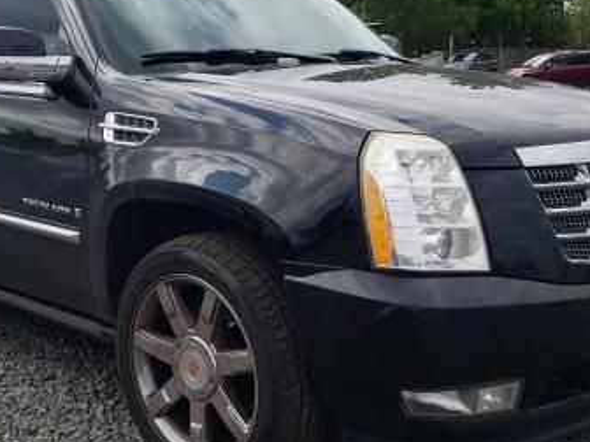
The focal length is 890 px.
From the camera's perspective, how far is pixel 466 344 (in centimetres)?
225

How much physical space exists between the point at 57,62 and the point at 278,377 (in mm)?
1332

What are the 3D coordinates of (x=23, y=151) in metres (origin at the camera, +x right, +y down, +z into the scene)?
(-1.01, -0.26, 3.26)

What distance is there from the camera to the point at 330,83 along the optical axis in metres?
2.93

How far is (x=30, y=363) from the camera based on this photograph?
3.89m

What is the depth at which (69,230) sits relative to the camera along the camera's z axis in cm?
312

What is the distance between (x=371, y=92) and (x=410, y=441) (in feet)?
3.52

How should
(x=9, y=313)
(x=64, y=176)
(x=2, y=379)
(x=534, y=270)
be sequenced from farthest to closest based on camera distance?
(x=9, y=313) > (x=2, y=379) > (x=64, y=176) > (x=534, y=270)

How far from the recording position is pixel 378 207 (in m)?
2.31

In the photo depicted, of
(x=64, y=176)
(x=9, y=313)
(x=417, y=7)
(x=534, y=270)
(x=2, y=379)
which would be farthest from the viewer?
(x=417, y=7)

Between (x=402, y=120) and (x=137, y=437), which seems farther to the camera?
(x=137, y=437)

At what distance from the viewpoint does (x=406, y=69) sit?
139 inches

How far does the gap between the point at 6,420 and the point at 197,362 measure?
104 cm

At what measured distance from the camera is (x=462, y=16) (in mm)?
57025

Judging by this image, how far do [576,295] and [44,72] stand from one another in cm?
183

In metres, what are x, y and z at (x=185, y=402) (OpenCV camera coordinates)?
(-0.36, 0.60, 2.91)

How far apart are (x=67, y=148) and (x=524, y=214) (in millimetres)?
1583

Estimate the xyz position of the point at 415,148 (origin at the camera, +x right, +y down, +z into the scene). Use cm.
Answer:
(31, -19, 236)

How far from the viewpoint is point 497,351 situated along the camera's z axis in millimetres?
2281

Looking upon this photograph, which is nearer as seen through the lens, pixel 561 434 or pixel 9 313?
pixel 561 434

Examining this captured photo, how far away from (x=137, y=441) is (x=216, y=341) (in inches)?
28.3

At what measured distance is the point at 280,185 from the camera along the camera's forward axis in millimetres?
2454

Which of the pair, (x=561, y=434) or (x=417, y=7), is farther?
(x=417, y=7)
